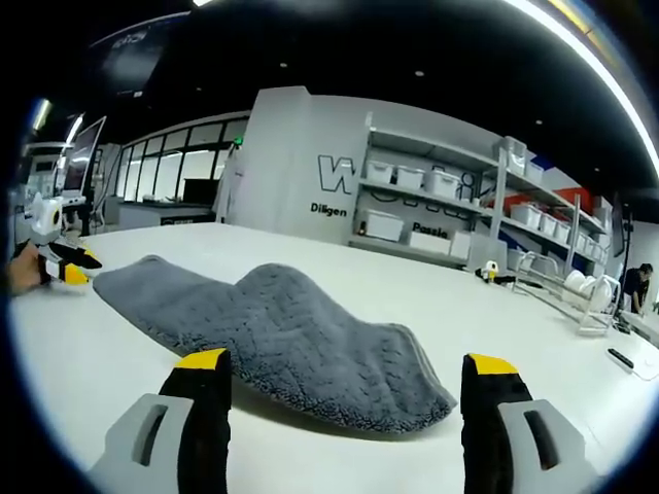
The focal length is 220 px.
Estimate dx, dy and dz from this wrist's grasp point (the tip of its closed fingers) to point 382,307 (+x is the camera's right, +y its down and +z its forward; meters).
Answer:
(0.062, 0.036, 0.259)

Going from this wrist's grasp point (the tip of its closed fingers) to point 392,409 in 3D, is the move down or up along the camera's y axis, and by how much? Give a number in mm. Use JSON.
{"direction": "down", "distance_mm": 53}

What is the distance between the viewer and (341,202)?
2665 millimetres

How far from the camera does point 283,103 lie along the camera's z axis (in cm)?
237.3

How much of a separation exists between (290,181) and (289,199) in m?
0.23

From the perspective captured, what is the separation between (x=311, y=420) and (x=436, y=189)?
2.16m

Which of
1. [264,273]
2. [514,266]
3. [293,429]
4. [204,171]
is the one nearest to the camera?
[293,429]

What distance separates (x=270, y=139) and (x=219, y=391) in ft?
9.99

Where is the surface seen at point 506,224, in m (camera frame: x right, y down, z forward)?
(2.226, -0.436, 2.341)

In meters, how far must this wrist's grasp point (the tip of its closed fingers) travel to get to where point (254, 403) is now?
0.10

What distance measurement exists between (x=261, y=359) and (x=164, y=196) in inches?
213.70

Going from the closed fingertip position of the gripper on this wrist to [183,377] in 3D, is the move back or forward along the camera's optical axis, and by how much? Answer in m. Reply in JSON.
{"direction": "back", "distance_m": 0.065}

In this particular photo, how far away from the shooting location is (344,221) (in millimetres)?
2700

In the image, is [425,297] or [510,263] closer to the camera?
[425,297]

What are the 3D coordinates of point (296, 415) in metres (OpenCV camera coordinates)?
(-0.035, 0.121, 0.132)

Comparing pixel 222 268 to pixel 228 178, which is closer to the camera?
pixel 222 268

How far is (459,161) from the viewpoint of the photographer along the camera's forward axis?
2131 mm

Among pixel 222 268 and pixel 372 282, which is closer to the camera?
pixel 222 268

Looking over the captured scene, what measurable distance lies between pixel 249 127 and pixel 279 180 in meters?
0.98

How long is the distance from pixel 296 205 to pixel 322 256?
2.16 m

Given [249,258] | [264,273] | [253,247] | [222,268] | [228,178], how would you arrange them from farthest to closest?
1. [228,178]
2. [253,247]
3. [249,258]
4. [222,268]
5. [264,273]

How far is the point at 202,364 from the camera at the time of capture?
7.4 cm

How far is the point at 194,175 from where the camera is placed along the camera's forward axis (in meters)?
3.40

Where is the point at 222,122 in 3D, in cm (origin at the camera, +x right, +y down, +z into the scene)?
(-228.7, -256.4, 312.7)

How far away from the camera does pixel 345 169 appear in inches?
101.91

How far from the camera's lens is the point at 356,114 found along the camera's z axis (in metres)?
2.45

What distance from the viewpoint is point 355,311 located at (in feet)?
1.15
